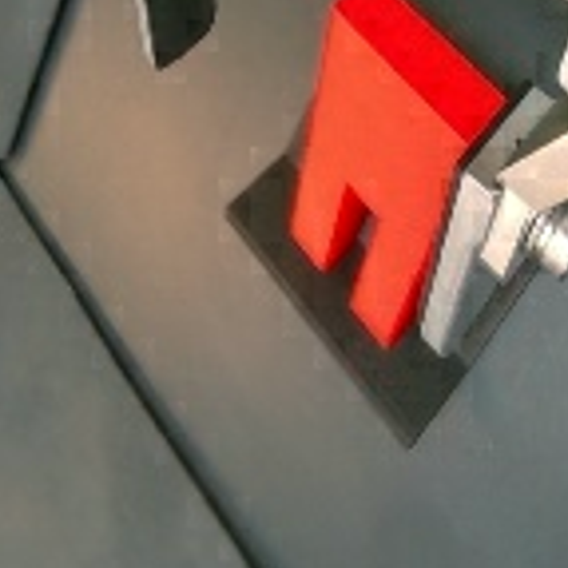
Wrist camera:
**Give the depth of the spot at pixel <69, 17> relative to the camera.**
15.2 in, roughly.

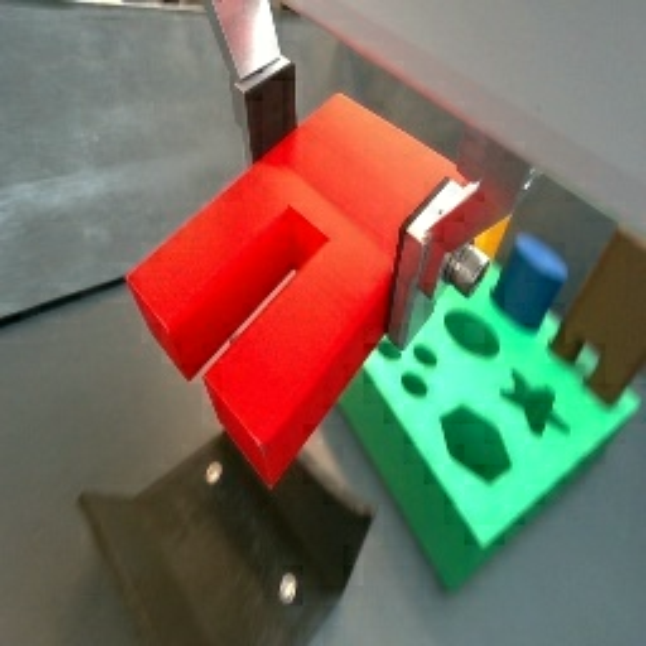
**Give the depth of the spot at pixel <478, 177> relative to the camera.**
4.1 in, roughly.

